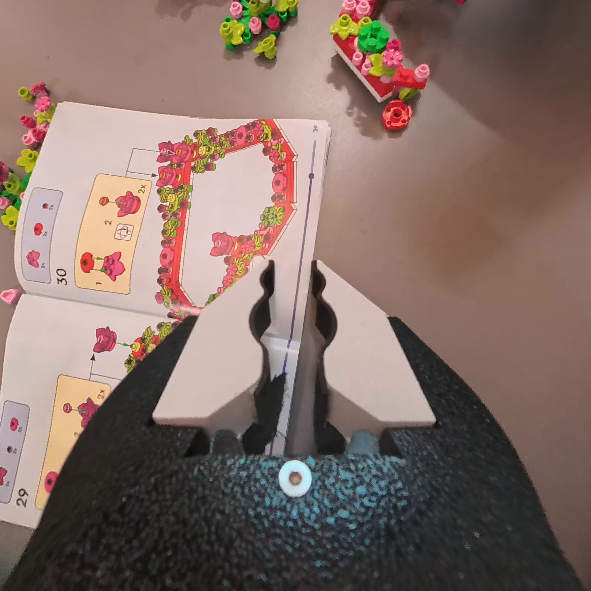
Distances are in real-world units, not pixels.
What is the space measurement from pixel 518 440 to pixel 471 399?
11.1 cm

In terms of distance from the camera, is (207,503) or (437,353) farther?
(437,353)

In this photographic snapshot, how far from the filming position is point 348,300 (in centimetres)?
10.4

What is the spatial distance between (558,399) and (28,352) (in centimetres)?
29.3

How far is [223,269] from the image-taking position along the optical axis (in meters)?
0.155

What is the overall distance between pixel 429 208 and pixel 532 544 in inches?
5.65

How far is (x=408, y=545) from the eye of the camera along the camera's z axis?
1.71 inches

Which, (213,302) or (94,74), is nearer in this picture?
(213,302)

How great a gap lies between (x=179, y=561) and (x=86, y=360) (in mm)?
155

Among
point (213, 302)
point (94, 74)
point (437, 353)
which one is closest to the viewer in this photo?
point (213, 302)

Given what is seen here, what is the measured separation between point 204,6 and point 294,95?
0.286 feet

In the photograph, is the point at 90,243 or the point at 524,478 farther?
the point at 90,243

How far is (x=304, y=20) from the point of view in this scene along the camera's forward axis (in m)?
0.165

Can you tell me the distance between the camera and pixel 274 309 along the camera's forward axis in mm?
151

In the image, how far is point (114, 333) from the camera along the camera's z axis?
0.511 ft

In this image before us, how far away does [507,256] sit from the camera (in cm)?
14.8

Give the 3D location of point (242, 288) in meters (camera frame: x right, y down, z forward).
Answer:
(-0.022, -0.003, 0.109)

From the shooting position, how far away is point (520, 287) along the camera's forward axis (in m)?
0.147

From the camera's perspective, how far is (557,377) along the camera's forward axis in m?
0.143

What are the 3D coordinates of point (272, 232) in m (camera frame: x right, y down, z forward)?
(-0.014, -0.037, 0.155)

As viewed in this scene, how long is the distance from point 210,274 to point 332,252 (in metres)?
0.071

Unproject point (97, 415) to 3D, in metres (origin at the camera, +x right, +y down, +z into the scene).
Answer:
(-0.047, 0.028, 0.064)

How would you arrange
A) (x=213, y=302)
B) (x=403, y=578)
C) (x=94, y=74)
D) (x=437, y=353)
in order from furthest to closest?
1. (x=94, y=74)
2. (x=437, y=353)
3. (x=213, y=302)
4. (x=403, y=578)
